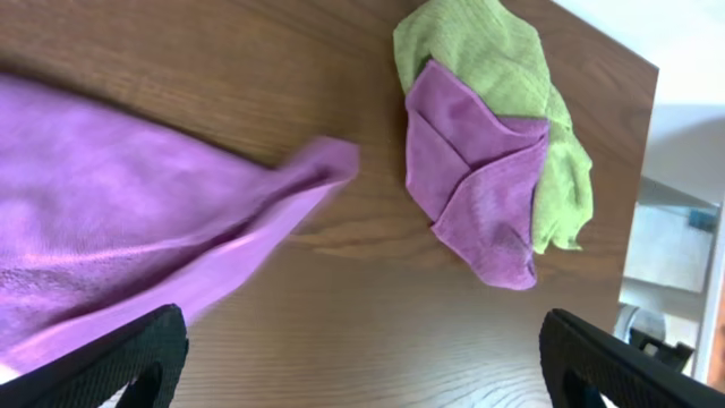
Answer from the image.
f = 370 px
The horizontal offset in the image from the tool tip to the fluffy purple terry cloth at pixel (474, 152) is 4.7 in to the right.
Along where the gripper points, the separation between its tips and the fluffy purple terry cloth at pixel (474, 152) is 11.9 in.
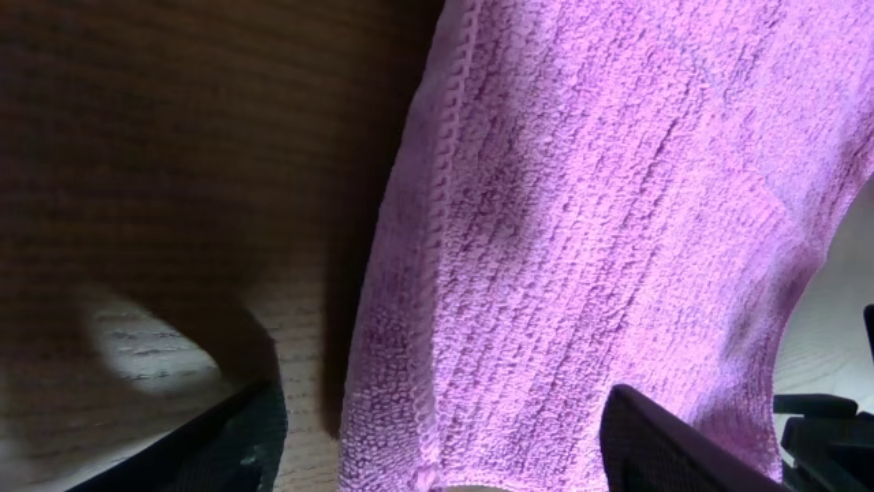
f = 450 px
The horizontal offset in the image from the tool tip to the fluffy purple terry cloth at pixel (632, 168) is 2.7 in to the right.
Along where the gripper points, the separation between its tips and the fluffy purple terry cloth at pixel (632, 168) is 3.1 in.
